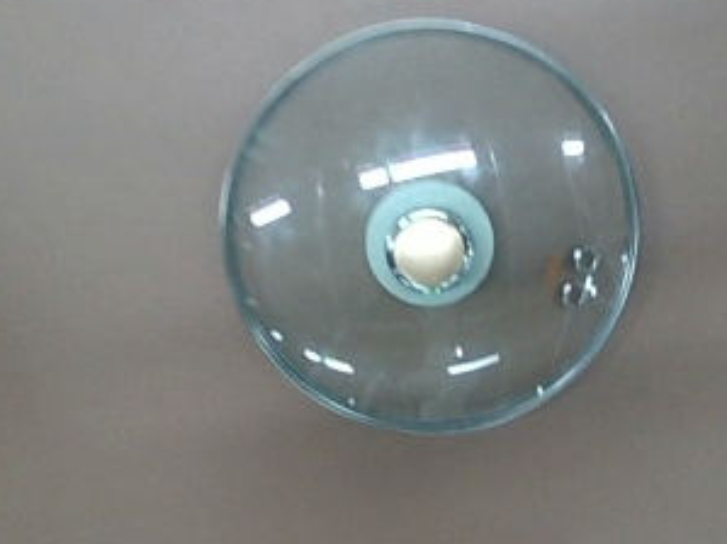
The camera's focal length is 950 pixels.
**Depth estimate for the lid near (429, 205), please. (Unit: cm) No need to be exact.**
51cm

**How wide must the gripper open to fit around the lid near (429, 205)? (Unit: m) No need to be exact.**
0.23m

